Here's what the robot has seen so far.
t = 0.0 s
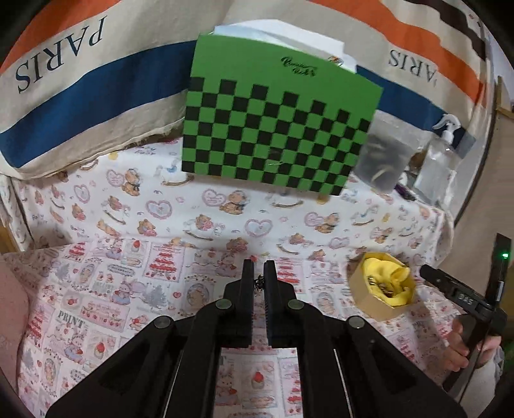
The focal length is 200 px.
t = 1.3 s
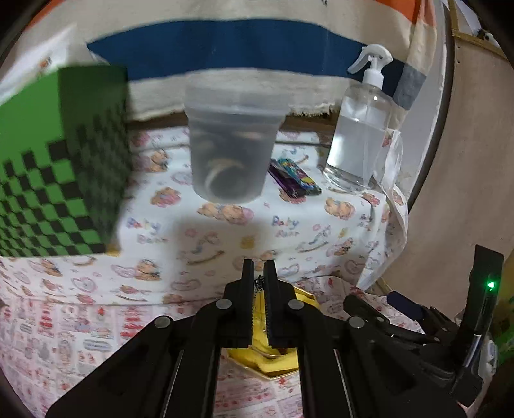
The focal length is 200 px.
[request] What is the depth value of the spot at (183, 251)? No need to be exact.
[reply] Around 17 cm.
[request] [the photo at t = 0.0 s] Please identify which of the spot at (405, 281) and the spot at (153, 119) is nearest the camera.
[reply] Should be the spot at (153, 119).
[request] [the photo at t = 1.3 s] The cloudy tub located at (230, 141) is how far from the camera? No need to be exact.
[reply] It's about 15 cm away.
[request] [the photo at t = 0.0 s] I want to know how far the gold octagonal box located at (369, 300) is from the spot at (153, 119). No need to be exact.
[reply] Looks like 38 cm.
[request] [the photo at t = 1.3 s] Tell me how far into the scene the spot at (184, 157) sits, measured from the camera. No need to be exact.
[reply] 23 cm, roughly.
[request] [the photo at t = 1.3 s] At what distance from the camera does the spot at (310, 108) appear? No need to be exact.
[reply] Estimated at 21 cm.
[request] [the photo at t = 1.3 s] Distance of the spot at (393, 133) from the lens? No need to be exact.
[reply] The spot at (393, 133) sits about 22 cm away.
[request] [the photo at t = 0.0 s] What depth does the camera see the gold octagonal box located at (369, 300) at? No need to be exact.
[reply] Approximately 24 cm.
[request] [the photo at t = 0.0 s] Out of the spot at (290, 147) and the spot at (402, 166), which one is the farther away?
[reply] The spot at (402, 166), it's more distant.
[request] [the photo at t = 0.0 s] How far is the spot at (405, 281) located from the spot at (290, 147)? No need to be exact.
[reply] It's about 32 cm.
